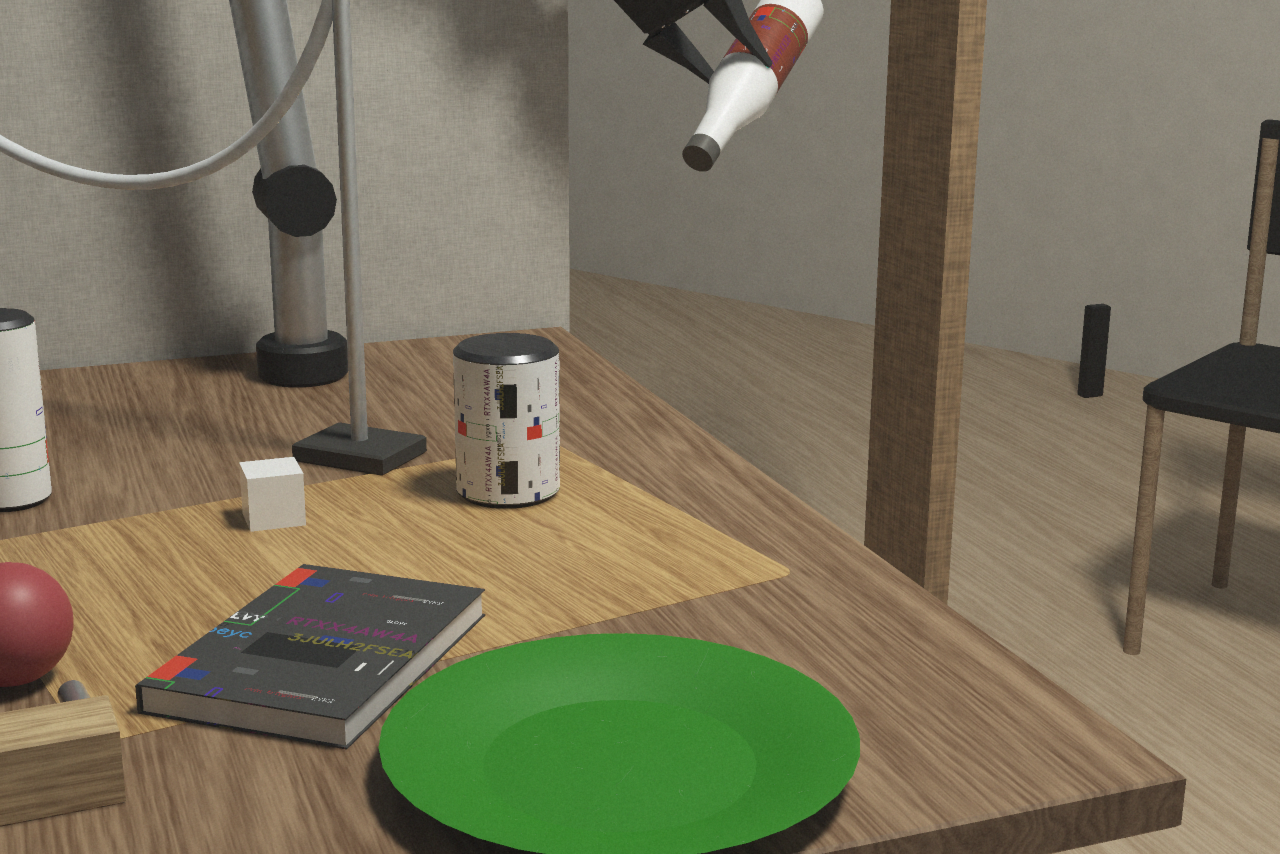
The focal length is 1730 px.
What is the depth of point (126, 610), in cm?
103.2
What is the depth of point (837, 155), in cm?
501.6
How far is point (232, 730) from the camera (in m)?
0.89
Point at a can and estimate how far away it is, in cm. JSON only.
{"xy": [507, 419], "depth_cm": 118.3}
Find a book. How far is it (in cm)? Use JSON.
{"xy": [314, 655], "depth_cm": 93.4}
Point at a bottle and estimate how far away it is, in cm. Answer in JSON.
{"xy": [750, 77], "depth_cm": 157.0}
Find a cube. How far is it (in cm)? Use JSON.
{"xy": [272, 494], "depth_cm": 115.8}
